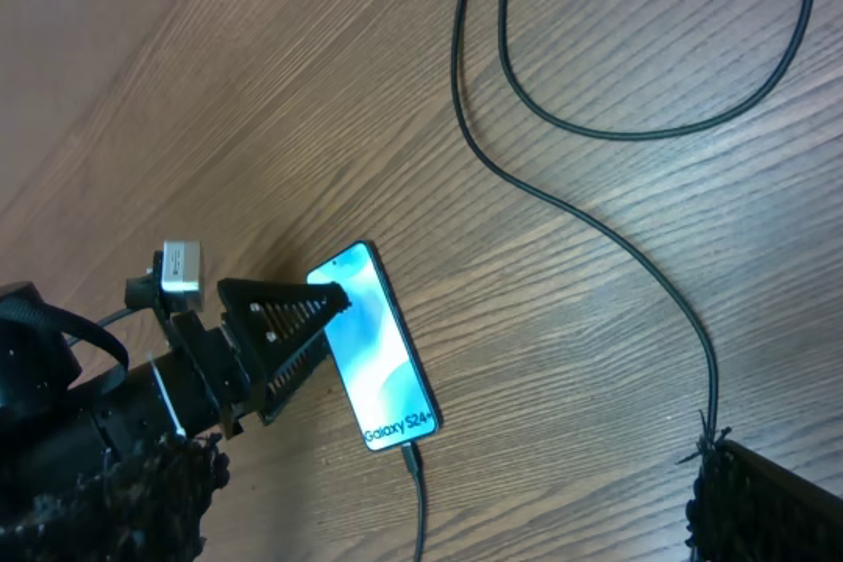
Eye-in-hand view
### Left or right of the gripper: the phone? Reply in plain English.
I'm going with left.

### Suppose you drive the end effector forward by 190 millimeters. Would you still come up short of the phone?
yep

